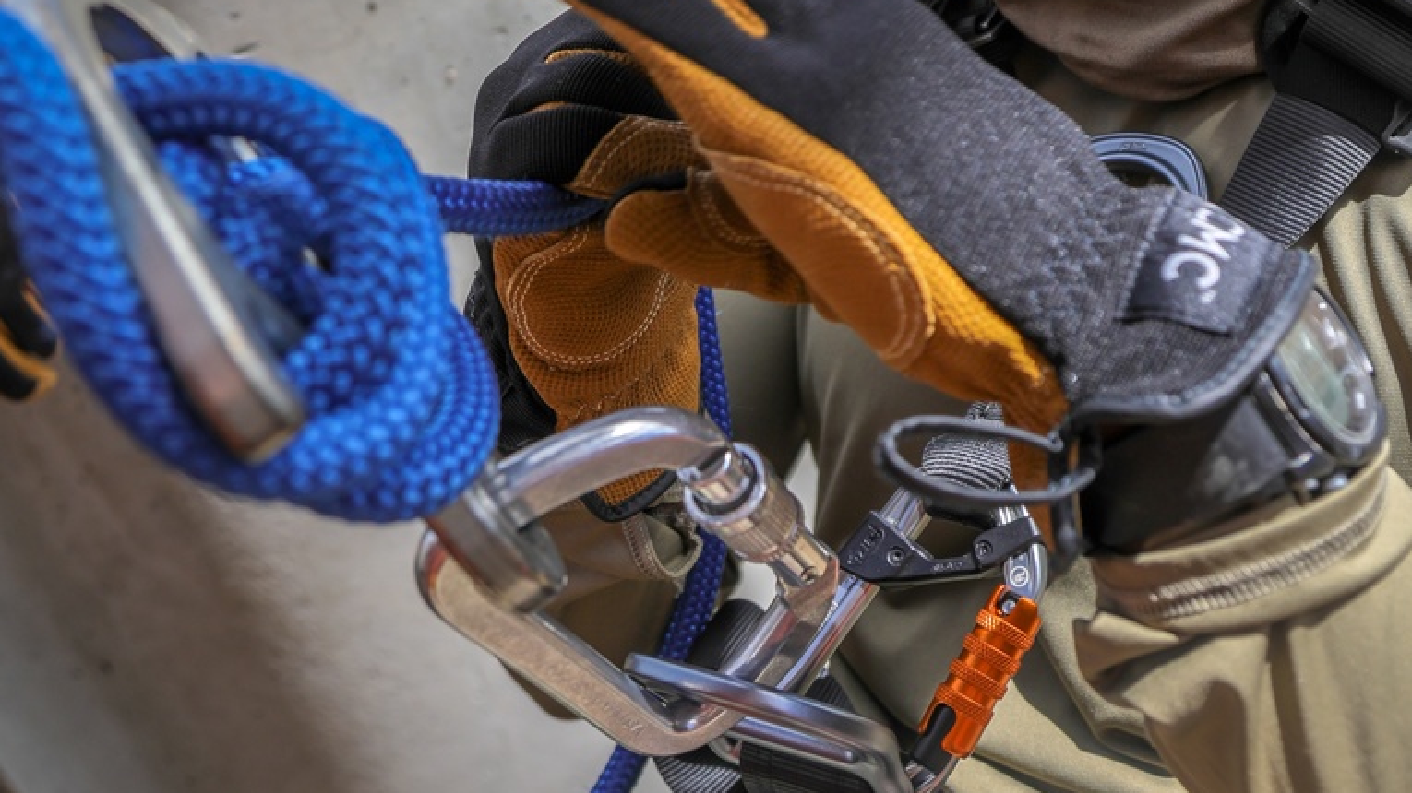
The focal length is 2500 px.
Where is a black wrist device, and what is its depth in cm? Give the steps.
Position in the image: (1243, 443)
Edges: (1084, 532), (1370, 369)
Size in pixels = √((1370 − 1084)² + (532 − 369)²) = 329 px
Real size ≈ 8.1 cm
Distance = focal length × real size ÷ size in pixels = 2500 × 8.1 ÷ 329 = 61.6 cm
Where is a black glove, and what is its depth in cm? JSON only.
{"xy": [910, 166], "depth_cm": 63.2}
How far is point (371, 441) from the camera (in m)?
0.54
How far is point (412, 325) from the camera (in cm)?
54.9
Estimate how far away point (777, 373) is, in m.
0.94
